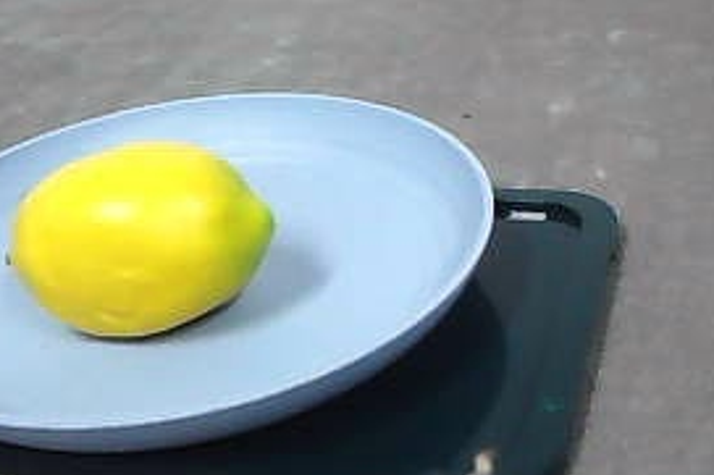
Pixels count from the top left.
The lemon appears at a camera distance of 13 inches.
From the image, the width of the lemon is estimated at 3 inches.
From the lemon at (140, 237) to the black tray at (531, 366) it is 5 inches.
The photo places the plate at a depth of 16 inches.
